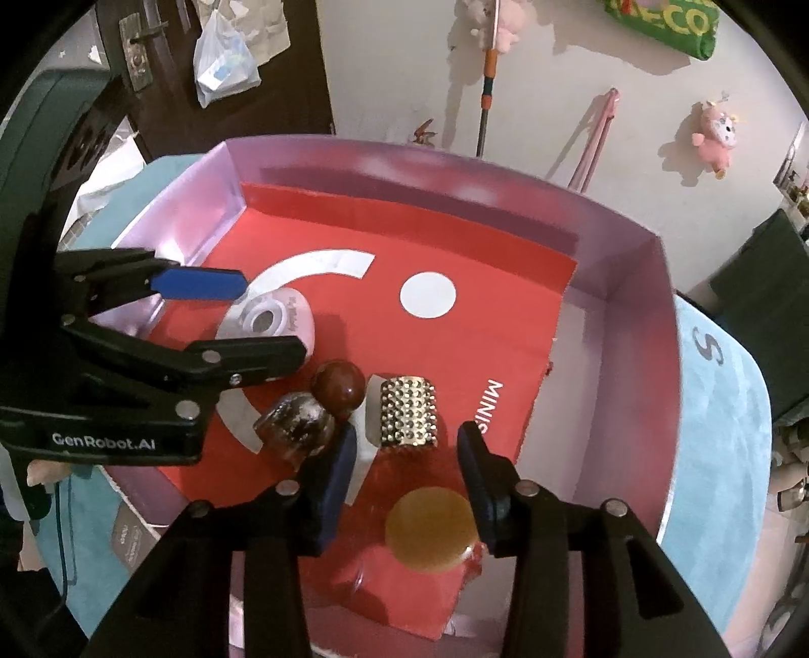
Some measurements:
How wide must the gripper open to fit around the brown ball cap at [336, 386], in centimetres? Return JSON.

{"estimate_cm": 2.6}

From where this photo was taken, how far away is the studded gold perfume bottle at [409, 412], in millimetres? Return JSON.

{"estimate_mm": 128}

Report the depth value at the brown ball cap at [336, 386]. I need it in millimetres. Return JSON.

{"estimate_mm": 136}

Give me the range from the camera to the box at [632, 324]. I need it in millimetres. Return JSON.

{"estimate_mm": 130}

